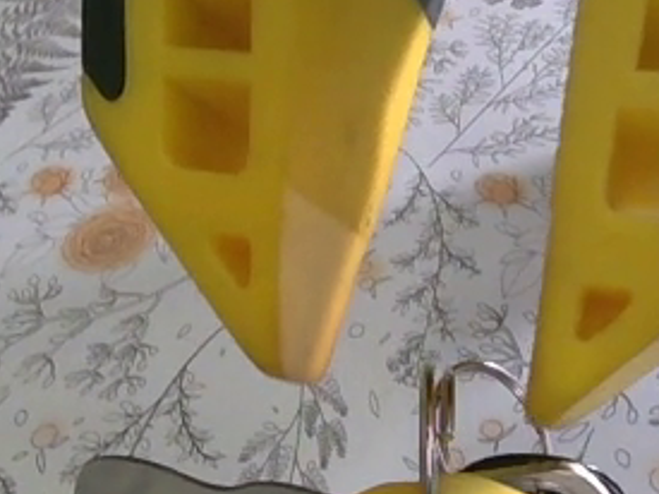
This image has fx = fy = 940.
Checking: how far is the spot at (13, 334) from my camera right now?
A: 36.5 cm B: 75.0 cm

A

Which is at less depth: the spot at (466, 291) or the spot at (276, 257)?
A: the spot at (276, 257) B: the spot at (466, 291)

A

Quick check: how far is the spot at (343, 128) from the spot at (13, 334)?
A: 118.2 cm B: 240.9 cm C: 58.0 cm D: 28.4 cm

D

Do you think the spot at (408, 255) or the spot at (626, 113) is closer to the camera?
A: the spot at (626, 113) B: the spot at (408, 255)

A

